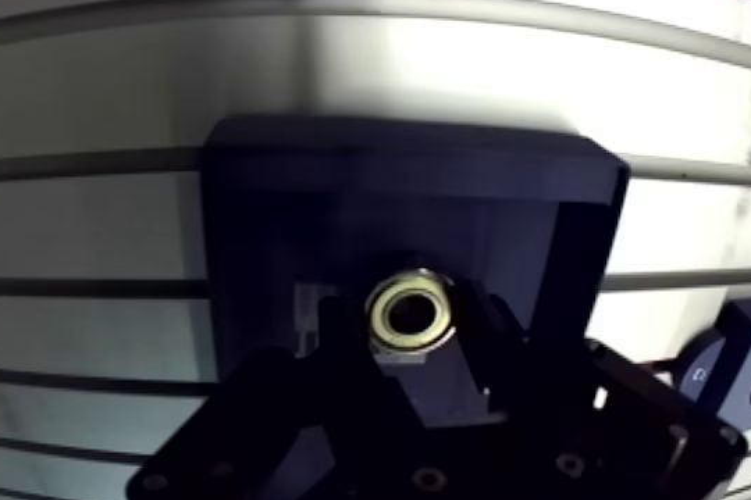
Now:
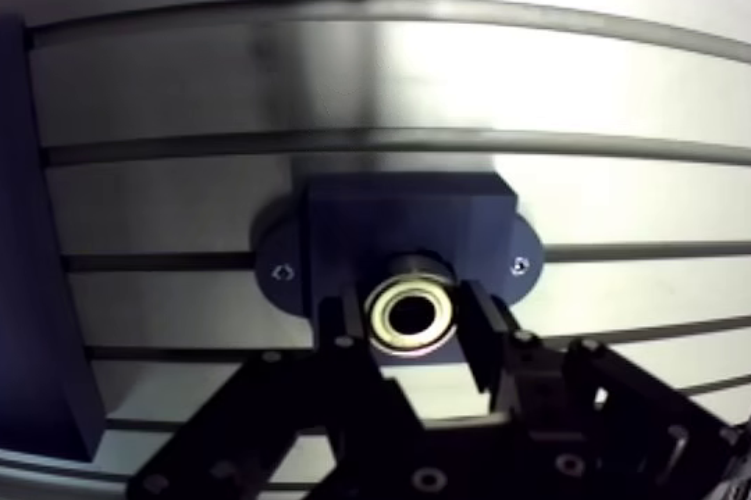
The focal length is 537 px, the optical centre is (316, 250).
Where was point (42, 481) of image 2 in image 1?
out of view
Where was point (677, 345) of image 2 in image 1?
out of view
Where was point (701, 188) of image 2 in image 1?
out of view
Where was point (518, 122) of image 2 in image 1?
out of view
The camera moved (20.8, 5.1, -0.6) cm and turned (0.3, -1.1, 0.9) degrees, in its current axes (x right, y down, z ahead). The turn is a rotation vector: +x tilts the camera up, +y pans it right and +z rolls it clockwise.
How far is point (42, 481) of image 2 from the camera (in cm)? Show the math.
Match in image 1: out of view, so can't triangulate
Depth ≈ 29.8 cm
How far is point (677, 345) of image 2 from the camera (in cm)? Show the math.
Match in image 1: out of view, so can't triangulate
Depth ≈ 24.5 cm
